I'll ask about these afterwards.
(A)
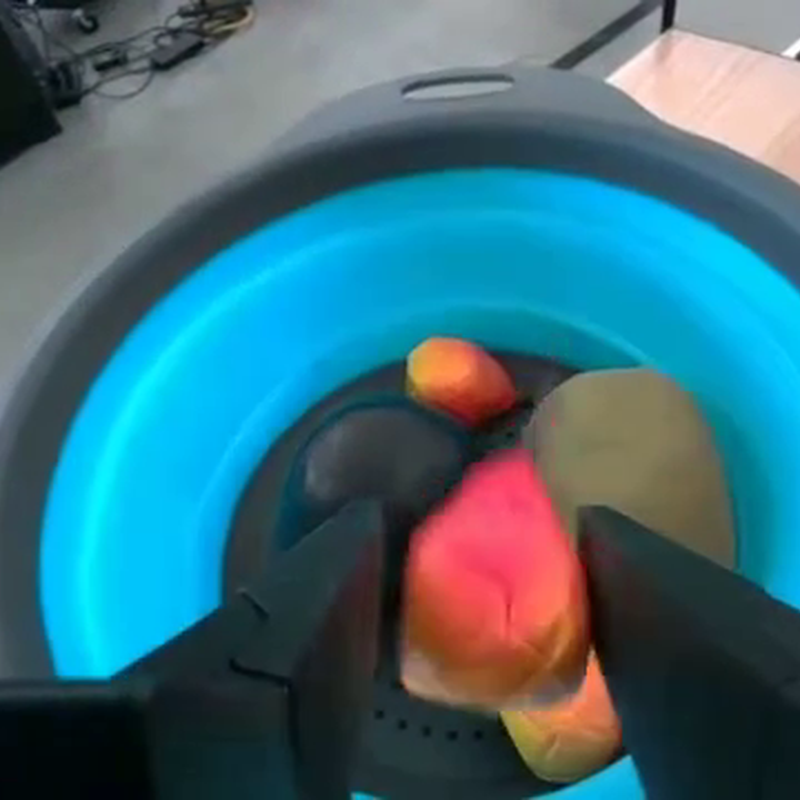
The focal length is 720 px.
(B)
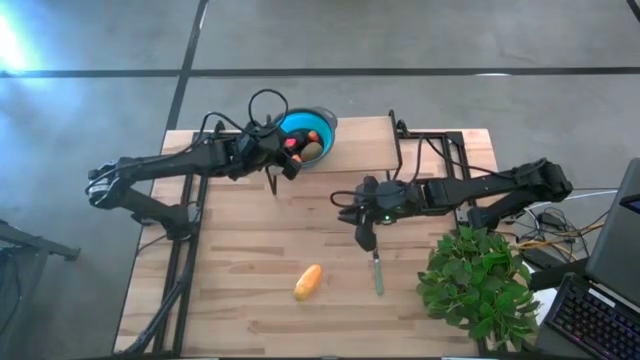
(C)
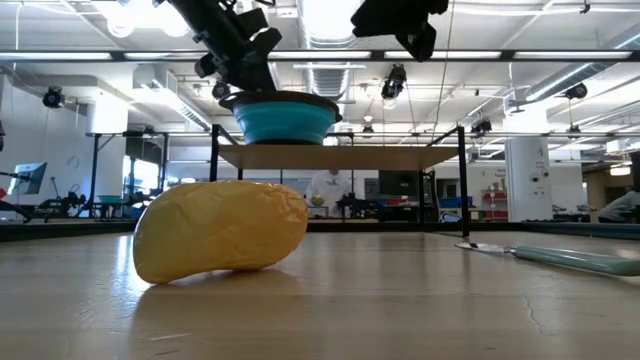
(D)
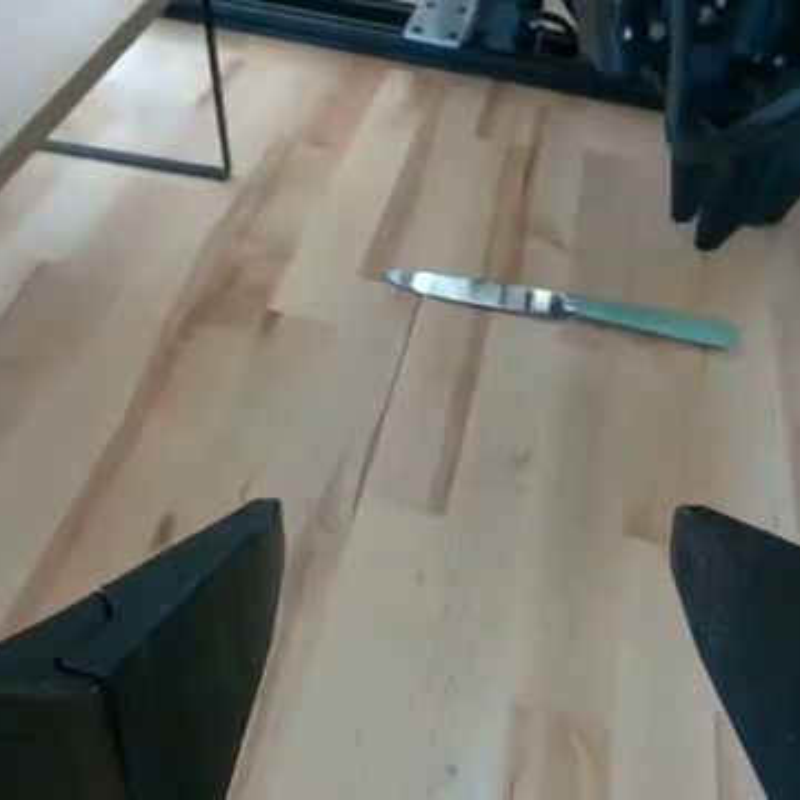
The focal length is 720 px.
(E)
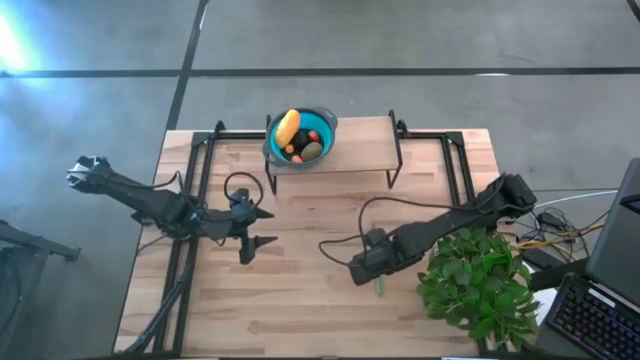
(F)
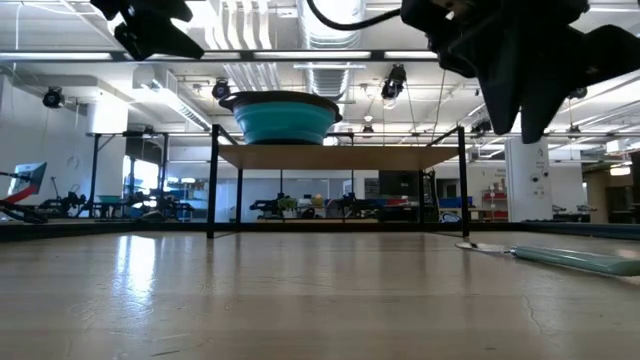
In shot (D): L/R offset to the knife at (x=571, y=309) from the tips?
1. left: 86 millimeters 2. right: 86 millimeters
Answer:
2. right: 86 millimeters
